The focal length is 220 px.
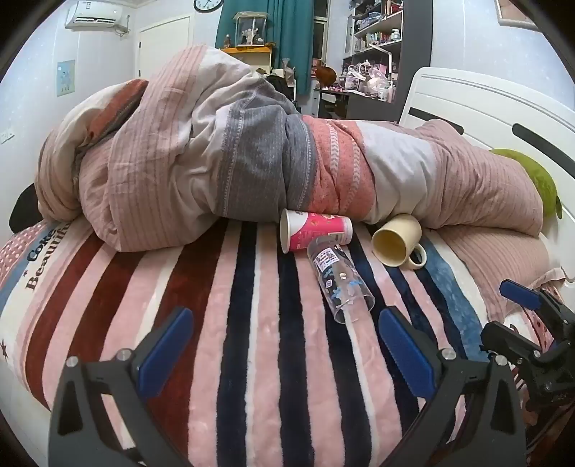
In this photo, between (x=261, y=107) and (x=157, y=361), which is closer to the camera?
(x=157, y=361)

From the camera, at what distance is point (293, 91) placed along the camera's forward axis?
7.192 ft

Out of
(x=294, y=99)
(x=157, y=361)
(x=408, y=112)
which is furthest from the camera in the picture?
(x=294, y=99)

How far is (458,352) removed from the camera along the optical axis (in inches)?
9.20

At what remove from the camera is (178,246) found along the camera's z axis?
0.38 meters

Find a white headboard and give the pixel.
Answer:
[485, 108]

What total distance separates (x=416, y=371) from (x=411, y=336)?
17 mm

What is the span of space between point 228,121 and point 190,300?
10.59 inches

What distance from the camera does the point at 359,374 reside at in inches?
9.02

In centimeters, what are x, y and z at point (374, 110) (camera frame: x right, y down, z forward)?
(59.8, -89.5, 120.8)

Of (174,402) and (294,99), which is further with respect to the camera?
(294,99)

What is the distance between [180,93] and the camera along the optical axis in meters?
0.26

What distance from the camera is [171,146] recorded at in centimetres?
26.4

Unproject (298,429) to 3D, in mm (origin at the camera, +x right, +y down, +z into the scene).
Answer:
(13, 203, 174)

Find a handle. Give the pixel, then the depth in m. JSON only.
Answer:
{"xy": [423, 257], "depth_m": 0.395}

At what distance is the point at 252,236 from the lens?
1.403 ft

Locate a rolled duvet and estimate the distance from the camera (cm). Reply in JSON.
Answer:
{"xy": [233, 158], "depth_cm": 29.2}

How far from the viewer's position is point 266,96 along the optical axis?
0.38 m

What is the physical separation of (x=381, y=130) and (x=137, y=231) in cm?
50.0

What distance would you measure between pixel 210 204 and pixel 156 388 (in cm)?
31.7
